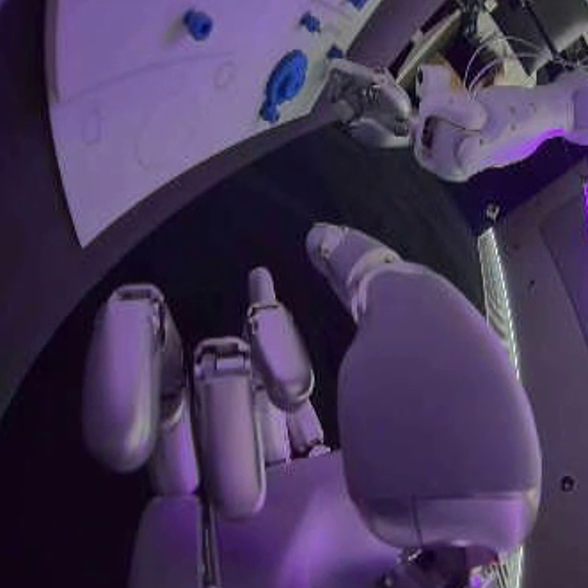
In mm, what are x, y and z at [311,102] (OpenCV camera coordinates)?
(23, -270, 372)

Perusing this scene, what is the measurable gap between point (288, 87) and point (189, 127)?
12.3 centimetres

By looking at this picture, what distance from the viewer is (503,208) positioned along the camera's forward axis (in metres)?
2.19

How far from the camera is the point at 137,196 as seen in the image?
0.621ft

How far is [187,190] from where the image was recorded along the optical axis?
0.28m

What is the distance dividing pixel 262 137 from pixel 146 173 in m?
0.22

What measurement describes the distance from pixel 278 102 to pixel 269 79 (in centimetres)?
2.9

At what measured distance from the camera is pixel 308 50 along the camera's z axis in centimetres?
23.8

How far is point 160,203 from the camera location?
0.24 m

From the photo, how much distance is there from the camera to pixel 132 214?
0.21 metres

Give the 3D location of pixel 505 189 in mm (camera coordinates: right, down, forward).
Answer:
(2546, -1118, 2099)

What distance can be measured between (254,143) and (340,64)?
0.504ft

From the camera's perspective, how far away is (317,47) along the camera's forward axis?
0.806ft

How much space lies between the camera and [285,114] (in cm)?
33.3

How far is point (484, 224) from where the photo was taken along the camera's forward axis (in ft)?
7.77

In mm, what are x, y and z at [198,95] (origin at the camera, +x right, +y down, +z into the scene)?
(-83, -132, 169)
